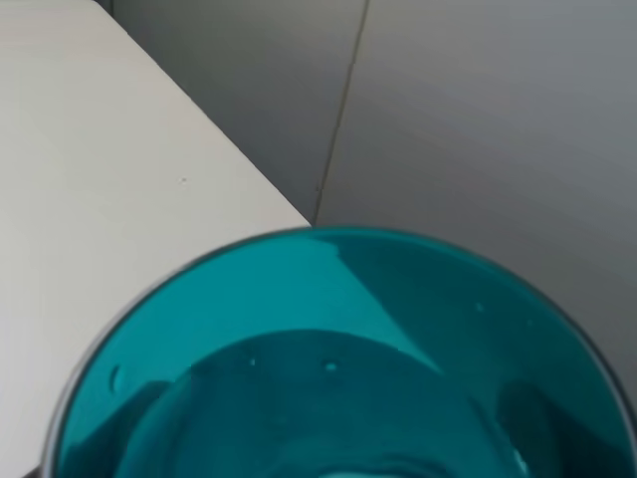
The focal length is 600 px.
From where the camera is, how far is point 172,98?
39.9 centimetres

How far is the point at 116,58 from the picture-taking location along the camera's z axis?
42.0 cm

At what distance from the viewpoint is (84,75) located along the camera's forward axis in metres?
0.40
